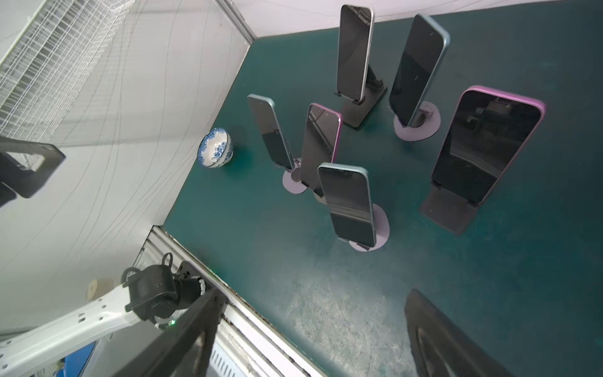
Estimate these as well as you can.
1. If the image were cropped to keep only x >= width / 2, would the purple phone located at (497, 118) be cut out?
no
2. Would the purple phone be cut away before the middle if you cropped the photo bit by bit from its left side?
no
